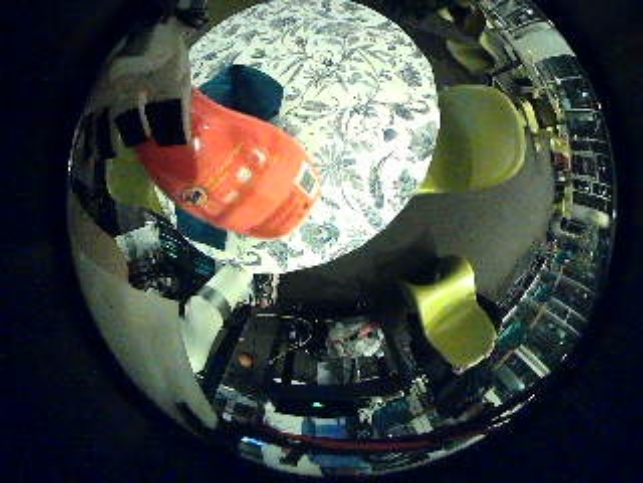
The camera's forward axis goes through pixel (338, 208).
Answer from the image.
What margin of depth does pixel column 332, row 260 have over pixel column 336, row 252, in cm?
around 86.7 centimetres
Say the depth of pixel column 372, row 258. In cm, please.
around 124.5 centimetres
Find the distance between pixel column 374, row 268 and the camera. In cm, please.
around 125.9 centimetres
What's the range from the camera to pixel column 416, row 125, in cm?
around 33.1 centimetres
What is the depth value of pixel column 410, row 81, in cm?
around 31.5 centimetres
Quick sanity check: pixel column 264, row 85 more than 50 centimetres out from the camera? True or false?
false
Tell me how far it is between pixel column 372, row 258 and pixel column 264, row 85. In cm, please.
around 131.5 centimetres
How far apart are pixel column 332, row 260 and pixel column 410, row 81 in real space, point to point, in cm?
around 124.5 centimetres
